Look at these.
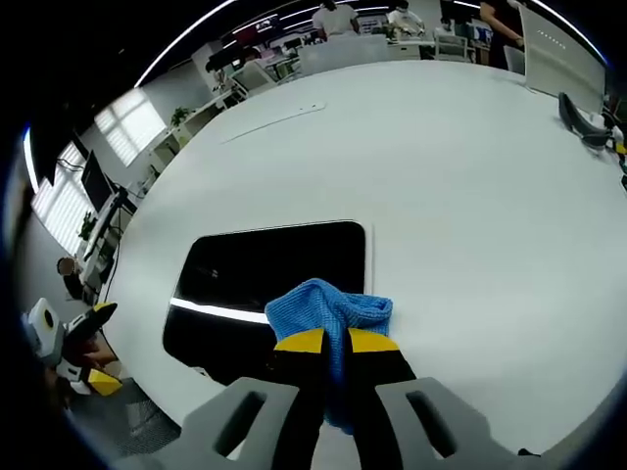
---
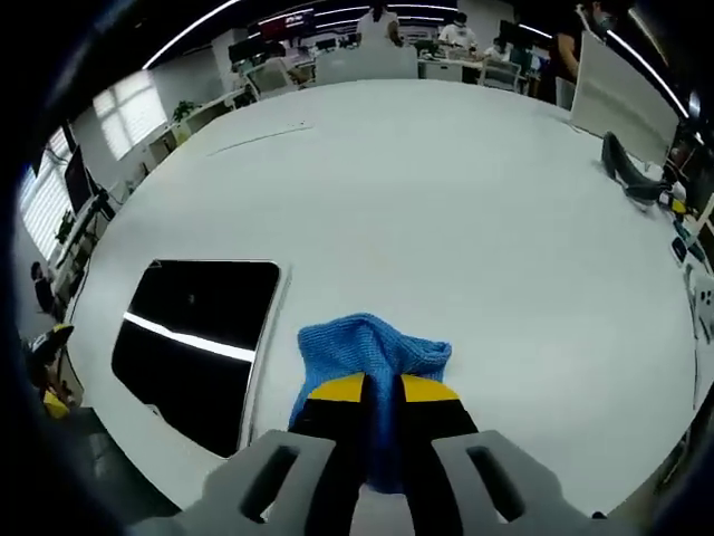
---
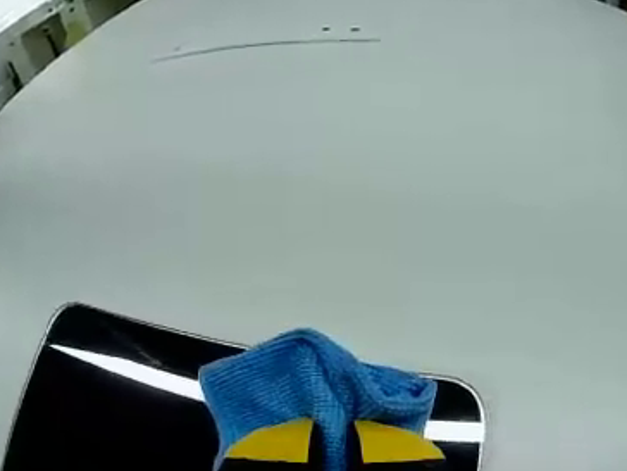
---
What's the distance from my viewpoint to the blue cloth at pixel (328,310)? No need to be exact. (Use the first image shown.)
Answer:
11 centimetres
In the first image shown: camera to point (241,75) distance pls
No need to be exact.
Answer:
144 centimetres
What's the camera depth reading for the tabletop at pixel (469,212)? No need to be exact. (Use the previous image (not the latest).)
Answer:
20 centimetres
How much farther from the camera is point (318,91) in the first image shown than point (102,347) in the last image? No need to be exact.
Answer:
35 centimetres
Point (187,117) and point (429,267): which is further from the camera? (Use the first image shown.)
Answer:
Point (187,117)
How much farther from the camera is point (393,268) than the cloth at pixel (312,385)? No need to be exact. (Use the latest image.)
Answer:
6 centimetres
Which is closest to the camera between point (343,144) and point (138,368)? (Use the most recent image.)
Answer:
Point (138,368)
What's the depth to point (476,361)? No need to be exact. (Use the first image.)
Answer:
9 centimetres
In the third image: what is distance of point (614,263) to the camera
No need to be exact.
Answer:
16 centimetres
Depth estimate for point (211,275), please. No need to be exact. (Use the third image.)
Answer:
19 centimetres
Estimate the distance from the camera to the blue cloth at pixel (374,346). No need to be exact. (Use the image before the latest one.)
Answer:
11 centimetres
